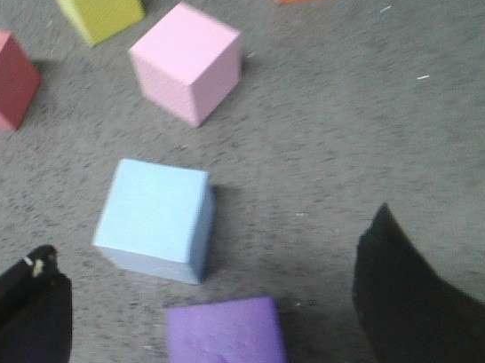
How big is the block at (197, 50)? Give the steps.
Real span ≈ 8.8 cm
Endpoints: (152, 100), (222, 23)
Span in pixels = sqrt((222 - 152)^2 + (100 - 23)^2) = 104 px
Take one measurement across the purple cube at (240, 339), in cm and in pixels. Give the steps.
Real span ≈ 5.9 cm
Endpoints: (168, 345), (281, 336)
Span in pixels = sqrt((281 - 168)^2 + (345 - 336)^2) = 113 px
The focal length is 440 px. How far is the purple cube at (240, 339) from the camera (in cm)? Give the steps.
Distance = focal length * real span / span in pixels = 440 * 5.9 / 113 = 23.0 cm
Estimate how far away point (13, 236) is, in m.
0.333
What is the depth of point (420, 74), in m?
0.373
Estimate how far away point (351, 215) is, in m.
0.318
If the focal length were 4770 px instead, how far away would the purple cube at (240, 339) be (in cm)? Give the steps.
Distance = focal length * real span / span in pixels = 4770 * 5.9 / 113 = 249.1 cm
